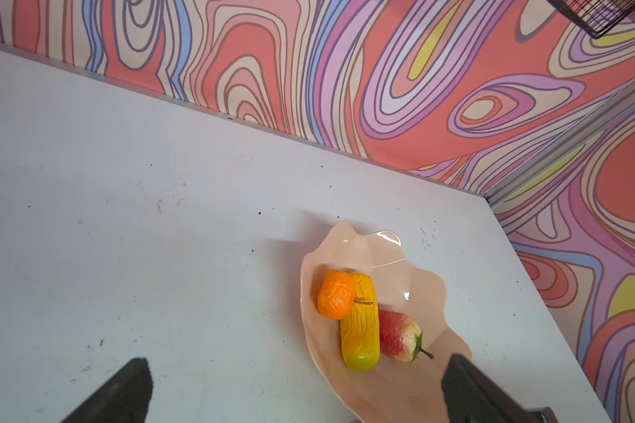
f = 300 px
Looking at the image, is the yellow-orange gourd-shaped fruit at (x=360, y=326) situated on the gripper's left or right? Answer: For the yellow-orange gourd-shaped fruit at (x=360, y=326), it's right.
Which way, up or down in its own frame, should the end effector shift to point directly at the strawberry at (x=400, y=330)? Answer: The gripper should go down.
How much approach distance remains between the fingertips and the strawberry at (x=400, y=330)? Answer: Roughly 22.0cm.
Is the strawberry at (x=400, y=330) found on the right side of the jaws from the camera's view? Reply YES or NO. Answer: YES
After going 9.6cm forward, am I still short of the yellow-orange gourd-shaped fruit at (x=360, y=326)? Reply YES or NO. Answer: YES
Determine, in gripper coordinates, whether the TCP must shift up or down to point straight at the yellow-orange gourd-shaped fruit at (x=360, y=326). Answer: The gripper should go down.
